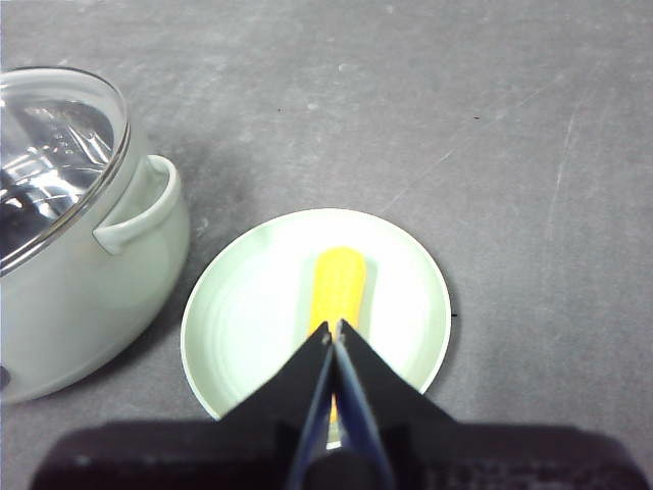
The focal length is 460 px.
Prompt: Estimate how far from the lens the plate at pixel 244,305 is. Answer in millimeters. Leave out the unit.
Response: 377

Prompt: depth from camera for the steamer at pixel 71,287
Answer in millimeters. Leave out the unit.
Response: 281

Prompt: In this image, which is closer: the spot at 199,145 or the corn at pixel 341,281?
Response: corn at pixel 341,281

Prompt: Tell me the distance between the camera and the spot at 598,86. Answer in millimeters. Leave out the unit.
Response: 506

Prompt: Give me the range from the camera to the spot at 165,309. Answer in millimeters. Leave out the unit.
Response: 391

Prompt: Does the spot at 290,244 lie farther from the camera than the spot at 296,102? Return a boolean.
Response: False

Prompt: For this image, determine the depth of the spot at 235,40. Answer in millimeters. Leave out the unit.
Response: 669

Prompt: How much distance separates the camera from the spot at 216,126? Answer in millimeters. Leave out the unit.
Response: 544

